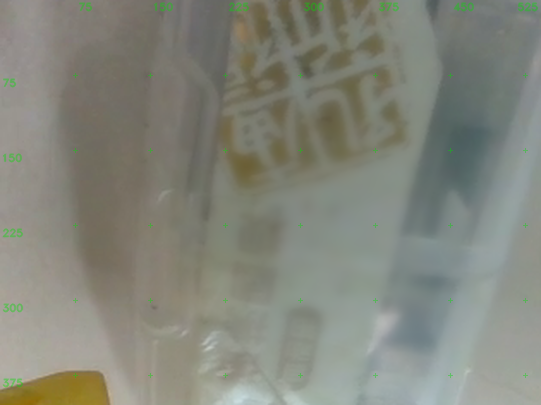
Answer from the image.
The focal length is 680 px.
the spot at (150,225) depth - 0.10 m
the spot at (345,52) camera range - 0.08 m
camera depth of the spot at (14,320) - 0.11 m
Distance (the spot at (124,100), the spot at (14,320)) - 0.04 m
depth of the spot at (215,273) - 0.09 m
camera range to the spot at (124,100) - 0.09 m
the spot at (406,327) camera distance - 0.09 m
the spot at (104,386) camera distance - 0.10 m
